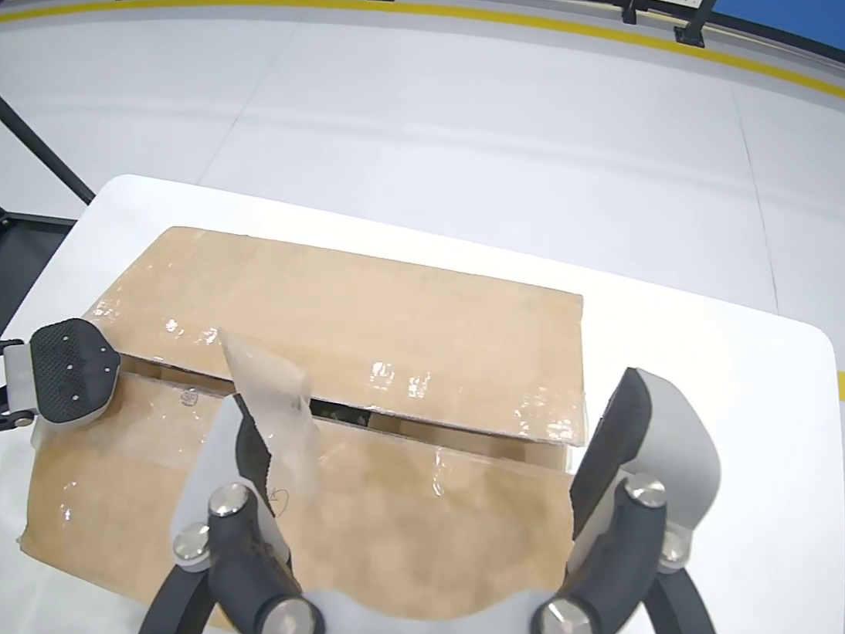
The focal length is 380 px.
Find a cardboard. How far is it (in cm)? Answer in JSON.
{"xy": [441, 347], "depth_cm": 24.1}
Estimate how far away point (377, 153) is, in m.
1.319
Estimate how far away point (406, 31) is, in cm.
159.7
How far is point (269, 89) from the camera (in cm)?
141.7
